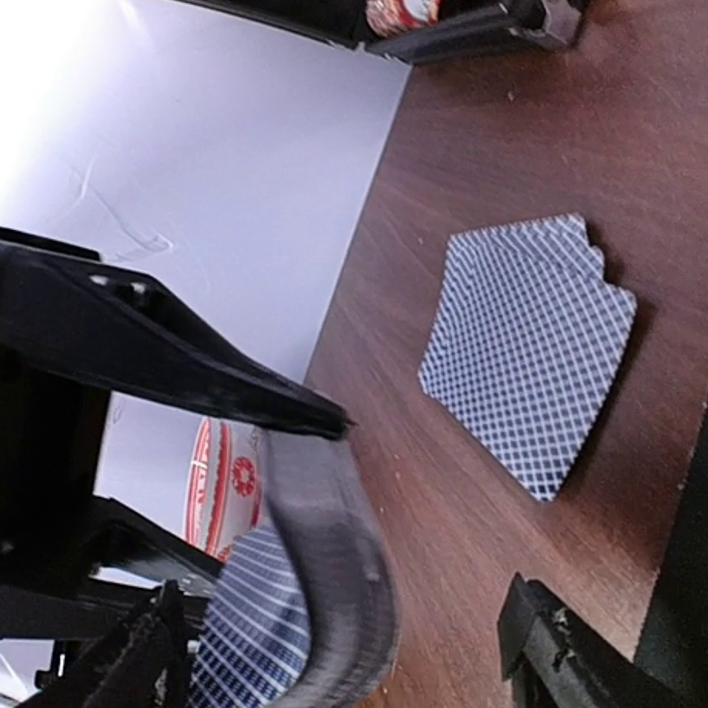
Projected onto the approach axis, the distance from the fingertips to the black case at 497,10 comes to 13cm.
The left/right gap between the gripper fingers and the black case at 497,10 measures 5cm right.
